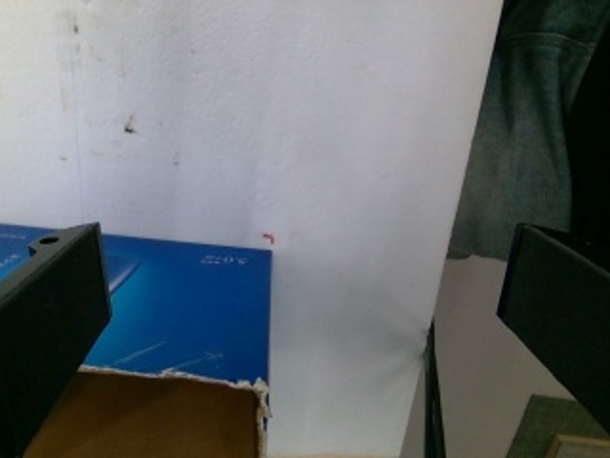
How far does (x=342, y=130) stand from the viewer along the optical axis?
31.3cm

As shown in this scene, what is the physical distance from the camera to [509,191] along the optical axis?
1.352 ft

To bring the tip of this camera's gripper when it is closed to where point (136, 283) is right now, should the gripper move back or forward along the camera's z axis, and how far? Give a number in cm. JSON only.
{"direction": "forward", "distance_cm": 14.1}

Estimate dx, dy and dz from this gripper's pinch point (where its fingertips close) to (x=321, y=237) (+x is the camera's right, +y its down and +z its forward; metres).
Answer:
(0.013, -0.001, 0.225)

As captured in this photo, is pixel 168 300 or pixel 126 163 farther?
pixel 126 163

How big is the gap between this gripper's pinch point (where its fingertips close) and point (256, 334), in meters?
0.121

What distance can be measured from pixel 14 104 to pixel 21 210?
0.275ft

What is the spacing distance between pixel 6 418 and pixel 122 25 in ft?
0.953

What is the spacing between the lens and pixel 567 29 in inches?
15.07

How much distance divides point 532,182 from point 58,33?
0.419m

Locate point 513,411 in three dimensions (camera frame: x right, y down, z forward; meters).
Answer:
(0.644, 0.567, 1.343)

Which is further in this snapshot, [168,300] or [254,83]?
[254,83]

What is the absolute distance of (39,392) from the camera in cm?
6.8

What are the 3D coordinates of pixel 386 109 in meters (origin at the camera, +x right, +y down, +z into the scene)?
(0.058, -0.088, 0.311)

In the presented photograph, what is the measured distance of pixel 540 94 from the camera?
1.301ft

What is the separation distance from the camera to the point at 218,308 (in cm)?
24.1

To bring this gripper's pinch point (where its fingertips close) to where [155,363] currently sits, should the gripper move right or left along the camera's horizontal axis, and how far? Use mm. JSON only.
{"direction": "left", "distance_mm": 69}

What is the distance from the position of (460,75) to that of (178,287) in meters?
0.247

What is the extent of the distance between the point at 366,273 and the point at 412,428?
0.192 m

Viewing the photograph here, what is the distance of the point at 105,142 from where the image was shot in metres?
0.302

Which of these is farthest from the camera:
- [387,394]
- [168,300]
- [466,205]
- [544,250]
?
[466,205]

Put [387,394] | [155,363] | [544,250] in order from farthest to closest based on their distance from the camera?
[387,394] > [155,363] > [544,250]

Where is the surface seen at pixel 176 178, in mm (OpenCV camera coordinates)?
(-101, -39, 315)

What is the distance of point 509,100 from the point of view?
0.411 meters

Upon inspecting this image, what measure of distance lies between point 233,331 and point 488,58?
0.844 feet

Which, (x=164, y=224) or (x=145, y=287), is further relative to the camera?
(x=164, y=224)

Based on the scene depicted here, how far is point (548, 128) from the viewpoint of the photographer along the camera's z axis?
1.303 ft
